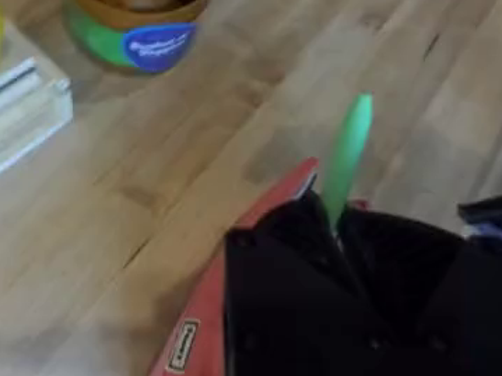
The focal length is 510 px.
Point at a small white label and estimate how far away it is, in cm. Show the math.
Location: (179, 357)
Edge pixels: (174, 372), (191, 319)
Size in pixels = sqrt((191 - 174)^2 + (372 - 319)^2) = 56 px
Real size ≈ 3.5 cm
Depth = focal length * real size / size in pixels = 510 * 3.5 / 56 = 31.9 cm
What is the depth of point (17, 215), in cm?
40.1
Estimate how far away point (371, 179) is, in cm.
46.9
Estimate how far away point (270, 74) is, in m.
0.49
